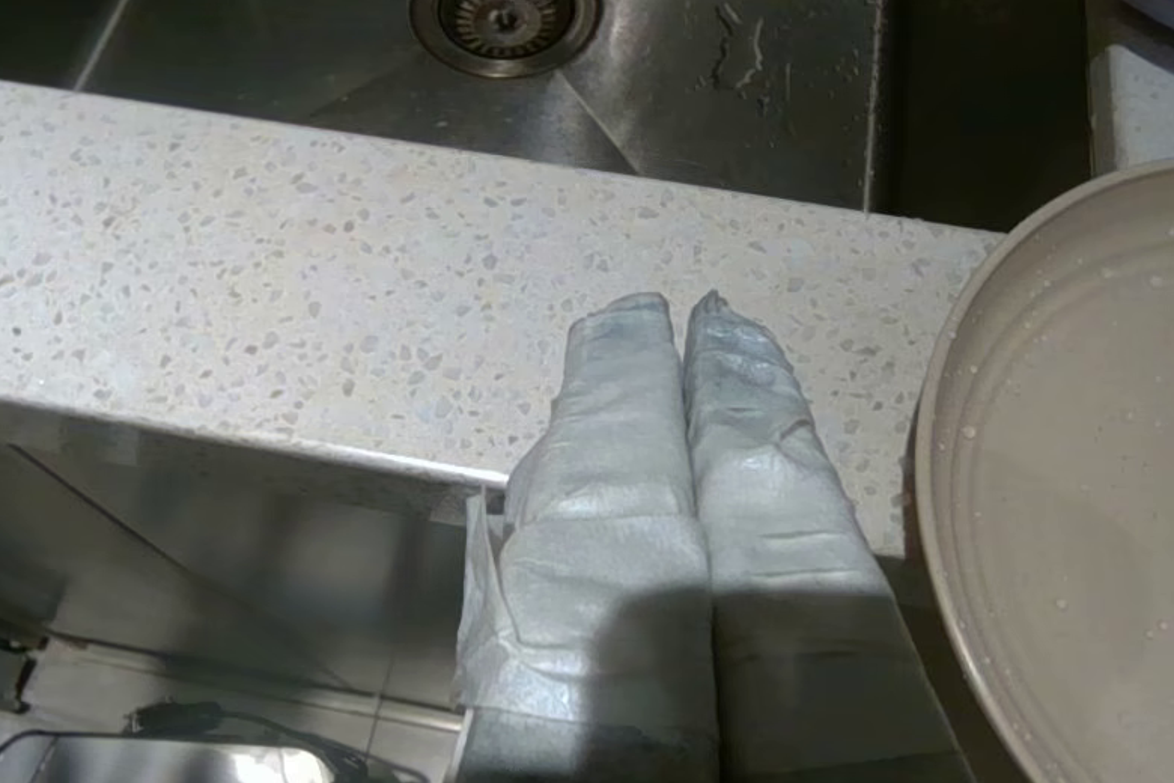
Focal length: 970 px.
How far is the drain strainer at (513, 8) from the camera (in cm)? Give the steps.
Actual size ≈ 11.8 cm
Edge pixels: (411, 8), (598, 8)
Size in the image = 598 - 411 = 187 px
Distance = focal length × actual size / size in the image = 970 × 11.8 / 187 = 61.2 cm
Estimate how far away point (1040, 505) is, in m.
0.250
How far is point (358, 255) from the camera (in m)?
0.273
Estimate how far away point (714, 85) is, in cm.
58.7
